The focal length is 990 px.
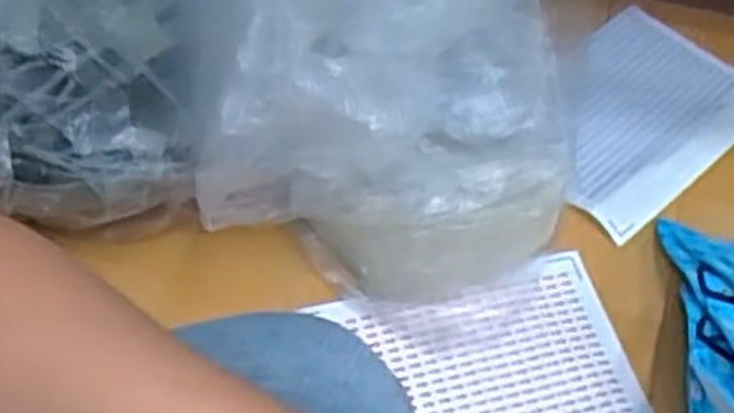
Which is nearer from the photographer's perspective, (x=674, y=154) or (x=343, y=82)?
(x=343, y=82)

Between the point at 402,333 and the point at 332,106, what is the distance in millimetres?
185

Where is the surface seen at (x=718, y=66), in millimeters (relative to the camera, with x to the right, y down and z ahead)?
(286, -115, 816)

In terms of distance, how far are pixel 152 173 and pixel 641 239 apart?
35.2 centimetres

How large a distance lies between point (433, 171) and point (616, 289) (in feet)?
0.539

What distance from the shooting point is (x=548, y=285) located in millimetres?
701

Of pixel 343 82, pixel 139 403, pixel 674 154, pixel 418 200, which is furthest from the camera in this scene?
pixel 674 154

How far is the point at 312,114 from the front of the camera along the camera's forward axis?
580 mm

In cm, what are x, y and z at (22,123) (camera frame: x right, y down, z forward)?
(-21.8, -5.3, 61.7)

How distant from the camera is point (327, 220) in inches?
26.10

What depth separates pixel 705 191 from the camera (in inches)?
29.78

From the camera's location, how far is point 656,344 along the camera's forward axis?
68.3 centimetres

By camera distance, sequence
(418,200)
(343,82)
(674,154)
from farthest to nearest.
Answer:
(674,154), (418,200), (343,82)

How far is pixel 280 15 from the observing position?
59.4 centimetres

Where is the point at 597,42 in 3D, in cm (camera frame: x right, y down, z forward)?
(19.0, -13.6, 82.3)

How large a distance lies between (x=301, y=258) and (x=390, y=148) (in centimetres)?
14.2

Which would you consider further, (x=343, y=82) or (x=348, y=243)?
(x=348, y=243)

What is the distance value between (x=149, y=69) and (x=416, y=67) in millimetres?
166

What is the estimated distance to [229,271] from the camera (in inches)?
28.23

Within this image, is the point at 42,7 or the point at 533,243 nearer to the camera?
the point at 42,7

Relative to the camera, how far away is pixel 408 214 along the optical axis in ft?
2.133

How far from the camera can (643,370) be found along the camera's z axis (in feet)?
2.239

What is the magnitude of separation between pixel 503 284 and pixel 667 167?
6.63 inches
